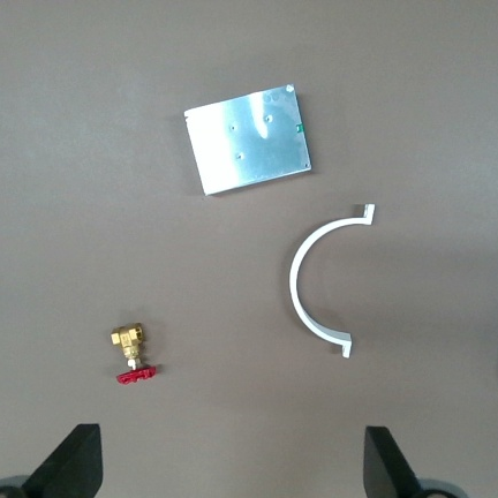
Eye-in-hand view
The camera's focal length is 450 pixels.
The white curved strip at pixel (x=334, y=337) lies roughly 43.2 cm from the fingertips.
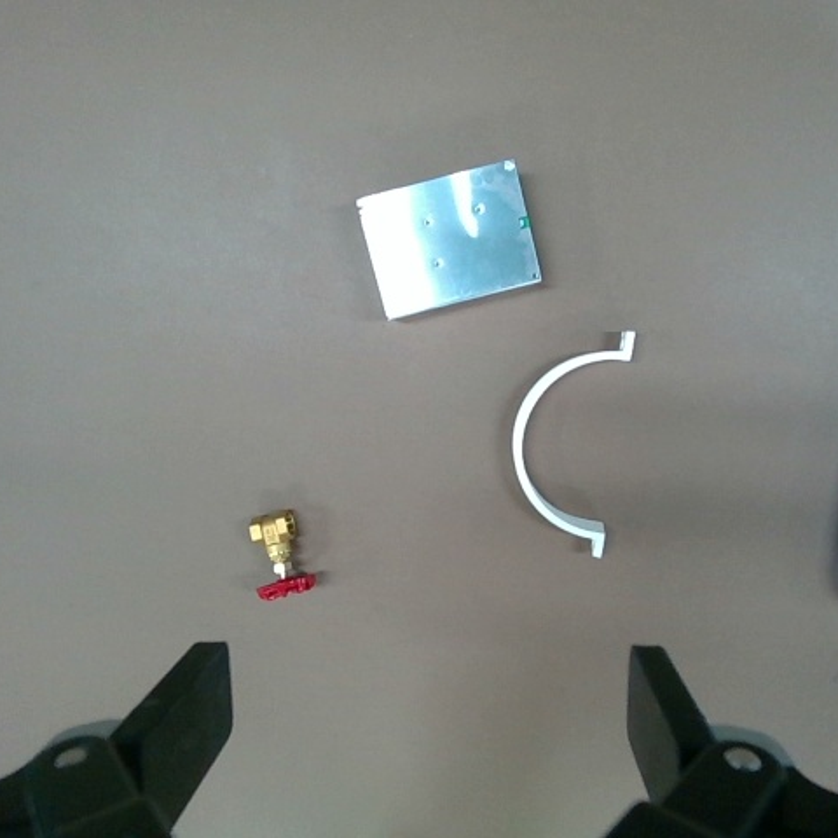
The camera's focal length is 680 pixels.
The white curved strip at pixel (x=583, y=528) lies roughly 44.7 cm from the fingertips.
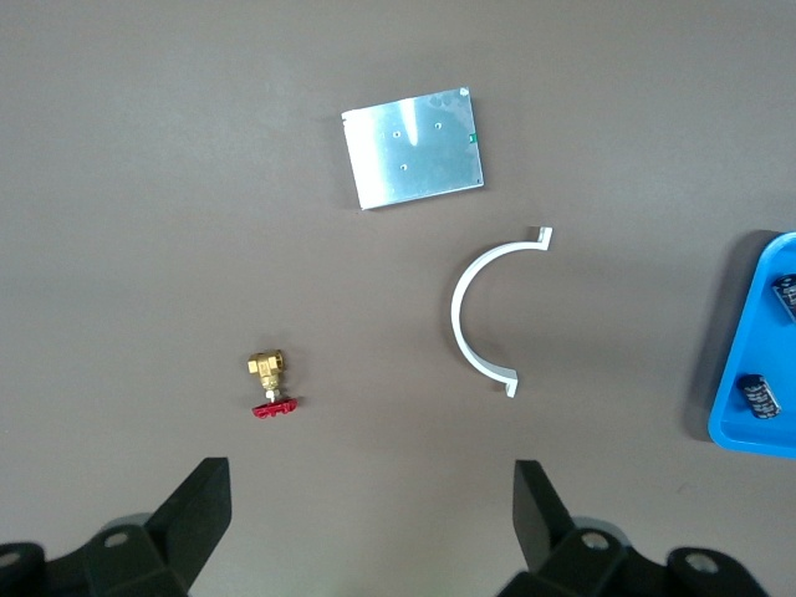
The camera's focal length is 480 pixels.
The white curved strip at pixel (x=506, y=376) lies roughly 41.9 cm from the fingertips.
